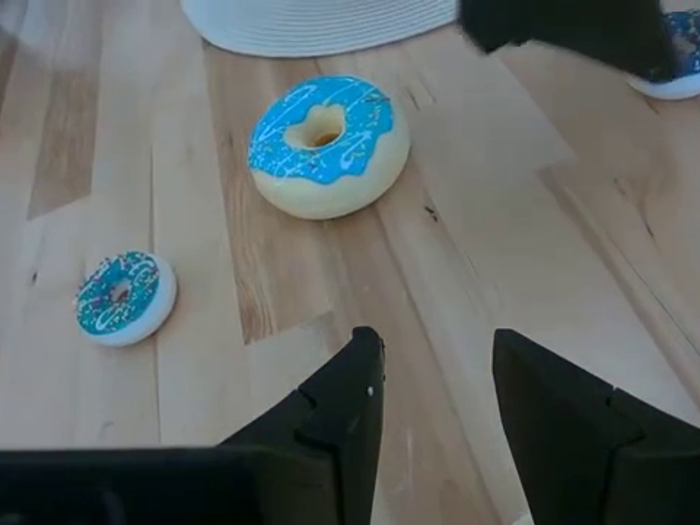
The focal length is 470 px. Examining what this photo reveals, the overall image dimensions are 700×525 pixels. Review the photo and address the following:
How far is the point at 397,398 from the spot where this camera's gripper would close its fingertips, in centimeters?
8.2

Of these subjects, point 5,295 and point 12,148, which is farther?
point 12,148

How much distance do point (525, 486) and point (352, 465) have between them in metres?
0.038

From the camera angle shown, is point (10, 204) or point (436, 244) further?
point (10, 204)

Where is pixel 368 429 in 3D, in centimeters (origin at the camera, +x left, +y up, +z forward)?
(-0.3, -2.8, 8.0)

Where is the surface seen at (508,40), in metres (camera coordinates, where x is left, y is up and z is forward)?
(-0.054, 0.075, 0.157)

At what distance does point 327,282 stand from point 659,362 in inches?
5.43

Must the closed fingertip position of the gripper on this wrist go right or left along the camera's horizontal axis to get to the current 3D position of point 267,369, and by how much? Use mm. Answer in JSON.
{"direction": "left", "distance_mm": 56}

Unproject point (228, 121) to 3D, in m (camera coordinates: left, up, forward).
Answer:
(0.076, 0.088, 0.308)

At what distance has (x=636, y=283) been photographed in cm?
17.5

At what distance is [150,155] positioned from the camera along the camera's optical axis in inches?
12.40

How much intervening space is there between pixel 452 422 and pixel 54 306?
0.222 meters

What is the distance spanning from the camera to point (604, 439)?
0.058 metres

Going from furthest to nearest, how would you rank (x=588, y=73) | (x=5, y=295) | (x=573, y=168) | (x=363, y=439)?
(x=5, y=295), (x=588, y=73), (x=573, y=168), (x=363, y=439)

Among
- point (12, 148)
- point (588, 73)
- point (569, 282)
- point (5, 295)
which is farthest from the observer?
point (12, 148)

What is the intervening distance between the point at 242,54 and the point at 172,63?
0.197ft

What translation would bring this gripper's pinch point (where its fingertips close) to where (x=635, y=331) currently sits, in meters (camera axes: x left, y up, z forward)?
(-0.085, -0.006, 0.059)

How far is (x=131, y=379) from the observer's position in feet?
0.750

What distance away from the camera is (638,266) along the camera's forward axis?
7.01 inches

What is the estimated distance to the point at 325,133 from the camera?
0.247 metres

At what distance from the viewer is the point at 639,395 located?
0.155 metres

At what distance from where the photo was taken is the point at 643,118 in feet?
0.693

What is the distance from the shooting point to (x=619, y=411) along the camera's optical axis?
0.064 meters

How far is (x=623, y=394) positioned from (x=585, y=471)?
0.014m

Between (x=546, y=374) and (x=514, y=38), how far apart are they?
12.3 centimetres

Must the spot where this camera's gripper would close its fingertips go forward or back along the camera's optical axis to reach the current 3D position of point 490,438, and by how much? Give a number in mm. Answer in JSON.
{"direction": "forward", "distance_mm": 57}

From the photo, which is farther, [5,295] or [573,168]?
[5,295]
